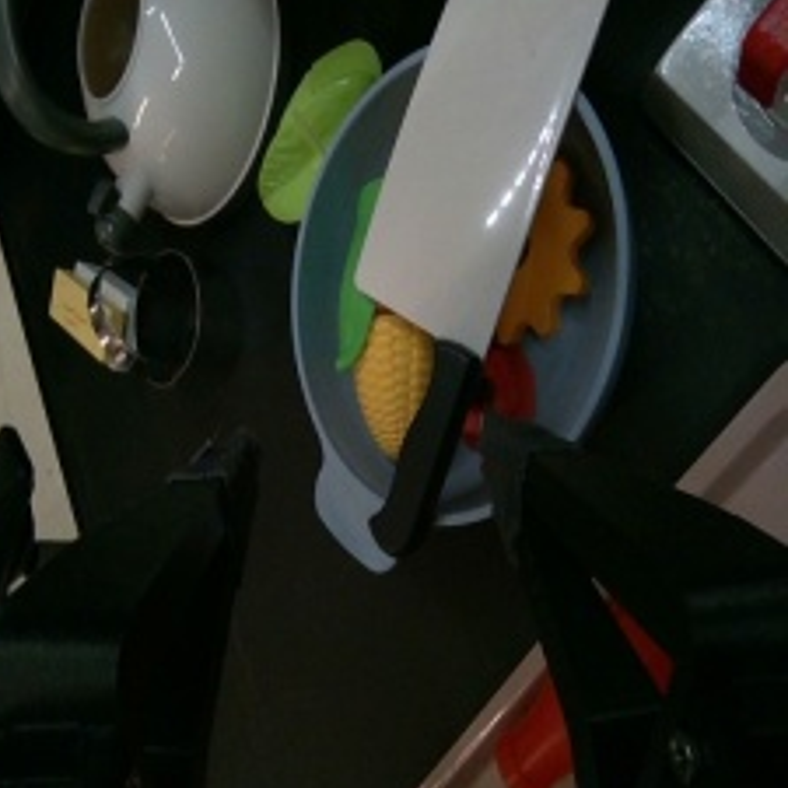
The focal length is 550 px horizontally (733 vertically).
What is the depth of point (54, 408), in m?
0.428
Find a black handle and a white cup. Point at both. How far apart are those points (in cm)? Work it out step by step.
Black handle: at (432, 467), depth ≈ 16.7 cm
White cup: at (173, 61), depth ≈ 25.6 cm
Gap across the image ≈ 16.9 cm
Depth gap = 25.6 - 16.7 = 8.9 cm
Total distance = sqrt(gap across the image^2 + depth gap^2) = sqrt(16.9^2 + 8.9^2) = 19.1 cm
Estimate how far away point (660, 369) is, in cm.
18.5
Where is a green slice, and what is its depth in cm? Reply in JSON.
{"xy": [320, 127], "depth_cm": 22.5}
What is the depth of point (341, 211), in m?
0.209
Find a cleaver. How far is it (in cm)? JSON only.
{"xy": [495, 127], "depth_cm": 16.5}
